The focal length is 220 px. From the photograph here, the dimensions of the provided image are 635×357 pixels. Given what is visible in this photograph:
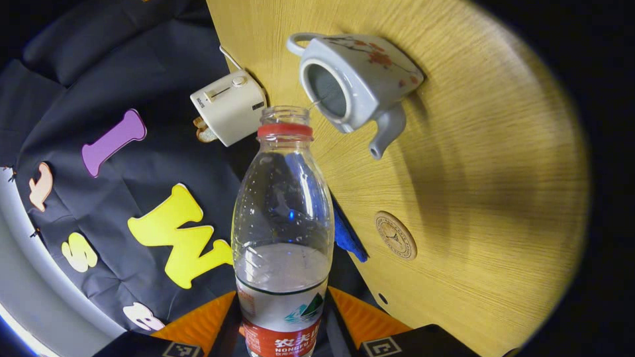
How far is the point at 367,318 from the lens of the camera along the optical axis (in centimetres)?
8.4

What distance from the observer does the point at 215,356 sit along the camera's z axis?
1.85 inches

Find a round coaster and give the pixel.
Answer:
[396,234]

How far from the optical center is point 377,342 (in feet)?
0.192

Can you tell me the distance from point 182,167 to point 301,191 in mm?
602

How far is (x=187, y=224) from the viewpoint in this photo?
0.539m

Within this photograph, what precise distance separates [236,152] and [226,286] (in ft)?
1.647

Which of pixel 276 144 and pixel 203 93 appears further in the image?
pixel 203 93

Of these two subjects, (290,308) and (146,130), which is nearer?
(290,308)

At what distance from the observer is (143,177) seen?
0.513 meters

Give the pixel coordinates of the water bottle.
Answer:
[283, 240]

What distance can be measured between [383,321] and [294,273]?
5.6 centimetres

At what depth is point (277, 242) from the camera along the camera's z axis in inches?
3.39

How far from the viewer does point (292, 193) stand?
0.090 m

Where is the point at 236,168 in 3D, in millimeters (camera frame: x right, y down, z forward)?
(-233, -37, 584)

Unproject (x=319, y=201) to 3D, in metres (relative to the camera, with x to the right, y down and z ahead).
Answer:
(0.001, 0.012, 0.096)

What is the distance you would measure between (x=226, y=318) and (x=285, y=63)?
0.346 m

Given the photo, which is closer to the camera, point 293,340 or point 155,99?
point 293,340

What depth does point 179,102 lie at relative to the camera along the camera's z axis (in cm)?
55.1
